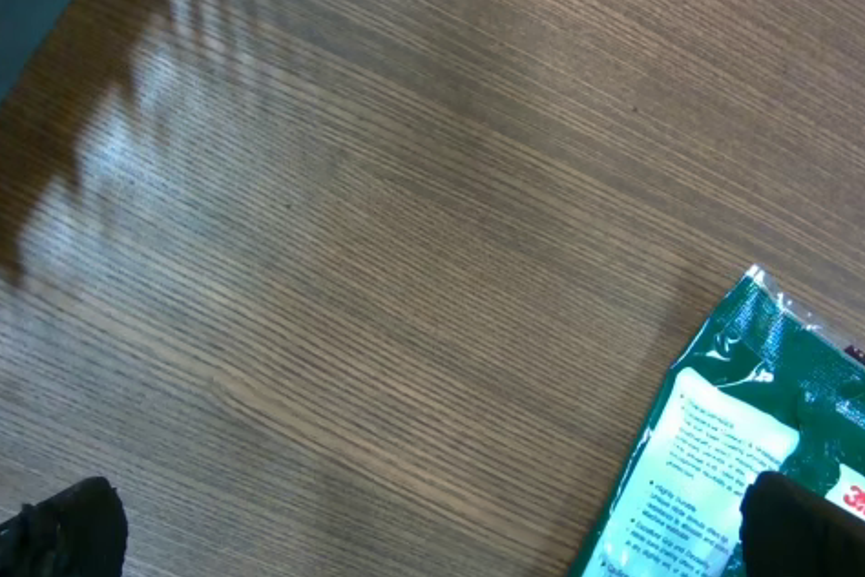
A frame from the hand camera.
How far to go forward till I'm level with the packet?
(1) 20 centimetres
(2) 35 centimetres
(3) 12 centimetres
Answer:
(3) 12 centimetres
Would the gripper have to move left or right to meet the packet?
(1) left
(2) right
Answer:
(2) right
